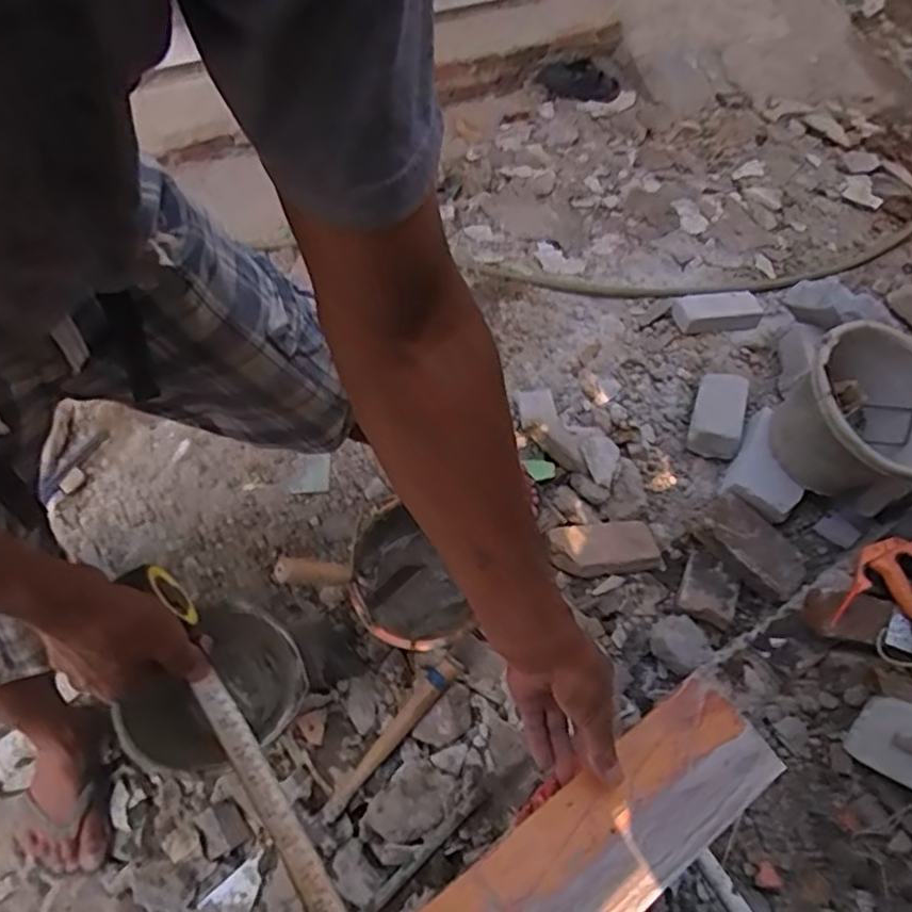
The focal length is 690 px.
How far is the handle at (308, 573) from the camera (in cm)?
104.2
